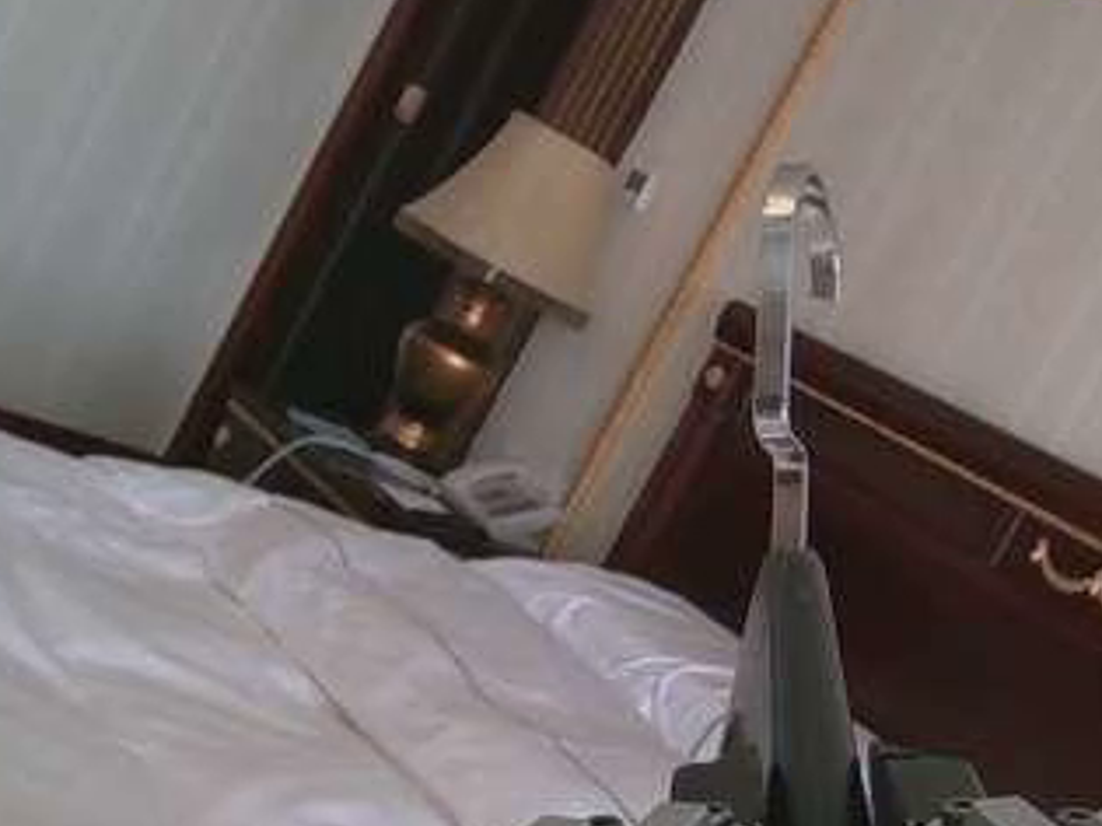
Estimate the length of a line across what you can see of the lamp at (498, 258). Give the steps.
Actual size: about 61.7 cm
Edges: (392, 379), (593, 150)
Size in pixels = sqrt((593 - 392)^2 + (379 - 150)^2) = 305 px
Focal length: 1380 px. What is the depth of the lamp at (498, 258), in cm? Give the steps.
Depth = focal length * actual size / size in pixels = 1380 * 61.7 / 305 = 279.2 cm
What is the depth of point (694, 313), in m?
2.772
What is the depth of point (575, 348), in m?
2.955
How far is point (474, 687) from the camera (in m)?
1.449
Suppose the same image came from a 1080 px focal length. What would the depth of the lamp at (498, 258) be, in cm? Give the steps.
Depth = focal length * actual size / size in pixels = 1080 * 61.7 / 305 = 218.5 cm
